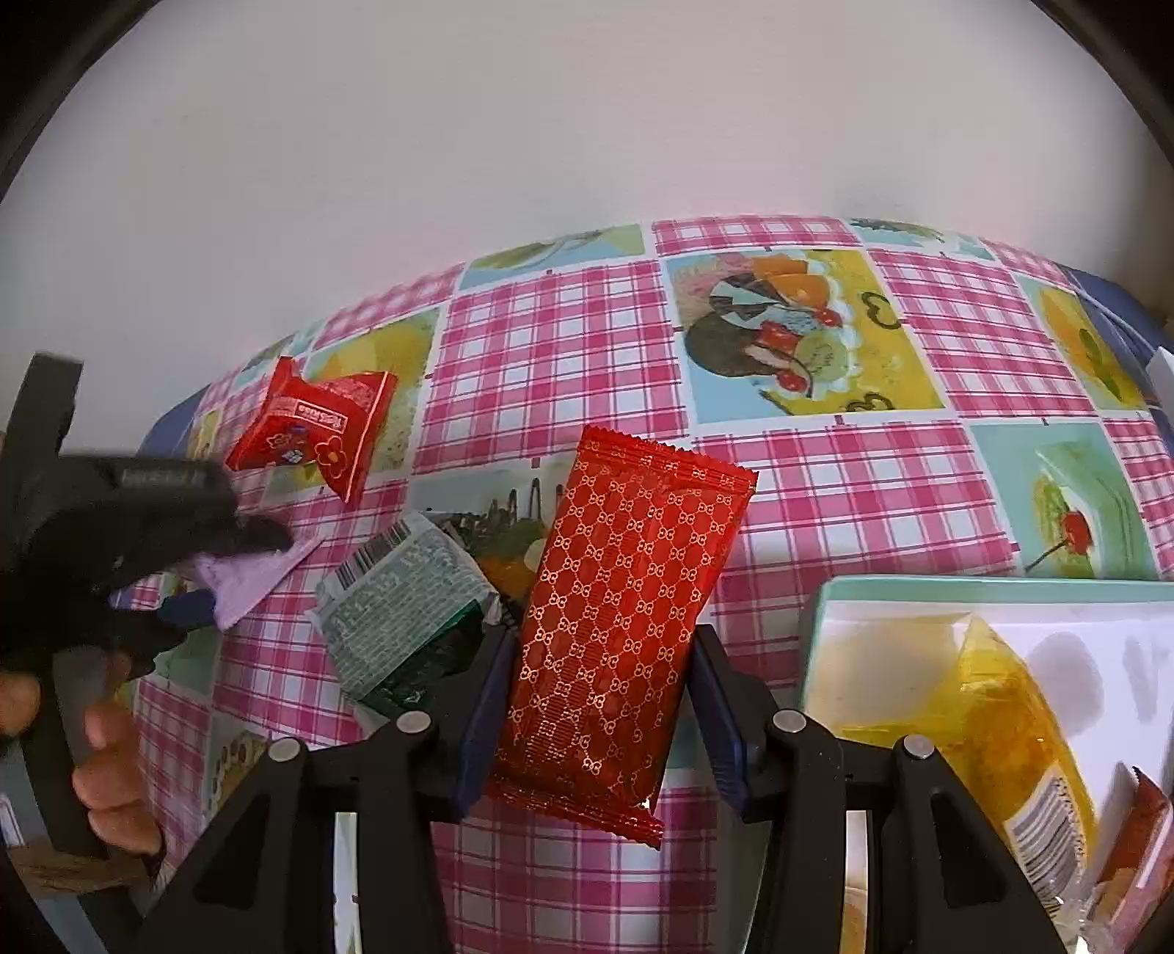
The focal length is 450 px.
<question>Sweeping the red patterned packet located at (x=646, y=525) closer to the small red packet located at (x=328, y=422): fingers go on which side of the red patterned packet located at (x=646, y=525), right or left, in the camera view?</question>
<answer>Right.</answer>
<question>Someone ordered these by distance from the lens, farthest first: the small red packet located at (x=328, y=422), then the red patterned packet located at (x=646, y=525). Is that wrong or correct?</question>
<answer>Correct.</answer>
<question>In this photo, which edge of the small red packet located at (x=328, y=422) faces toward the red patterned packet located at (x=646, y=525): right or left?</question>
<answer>Right.</answer>
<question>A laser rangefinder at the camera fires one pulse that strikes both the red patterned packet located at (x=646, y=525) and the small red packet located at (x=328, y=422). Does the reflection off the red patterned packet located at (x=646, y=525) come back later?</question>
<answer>No.</answer>
